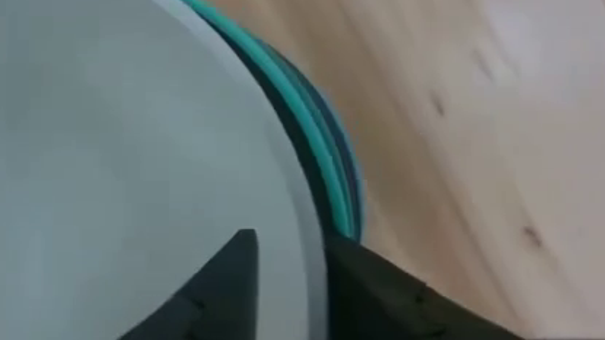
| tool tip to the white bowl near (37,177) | 9 centimetres |
